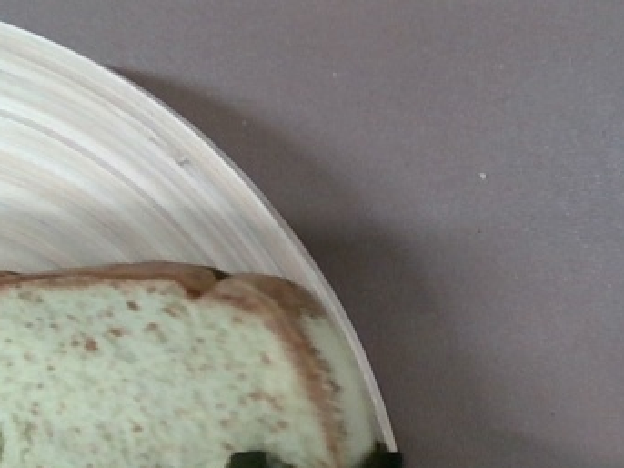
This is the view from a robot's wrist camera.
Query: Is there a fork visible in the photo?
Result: No, there is not.
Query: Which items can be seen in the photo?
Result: Sliced bread, a round plate, a plain surface and dark gripper tips.
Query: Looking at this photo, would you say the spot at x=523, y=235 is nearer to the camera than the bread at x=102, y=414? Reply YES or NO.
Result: NO.
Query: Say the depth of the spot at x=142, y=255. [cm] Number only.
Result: 19.7
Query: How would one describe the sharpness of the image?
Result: Somewhat soft and grainy.
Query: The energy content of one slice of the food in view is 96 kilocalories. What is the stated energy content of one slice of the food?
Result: 96 kilocalories
